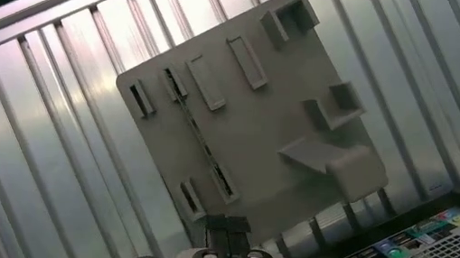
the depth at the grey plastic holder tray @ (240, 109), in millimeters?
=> 362 millimeters
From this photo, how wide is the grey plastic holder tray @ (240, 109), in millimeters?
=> 200 millimeters
